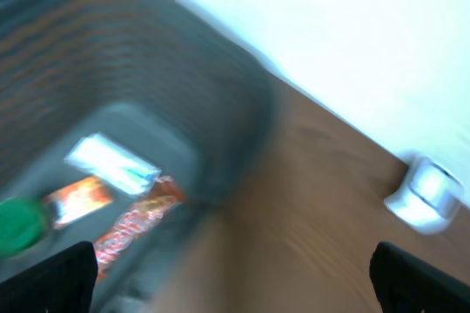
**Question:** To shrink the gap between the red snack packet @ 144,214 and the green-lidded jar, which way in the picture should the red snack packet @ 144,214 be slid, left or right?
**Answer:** Left.

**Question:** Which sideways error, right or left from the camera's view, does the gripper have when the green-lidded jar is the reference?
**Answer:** Right.

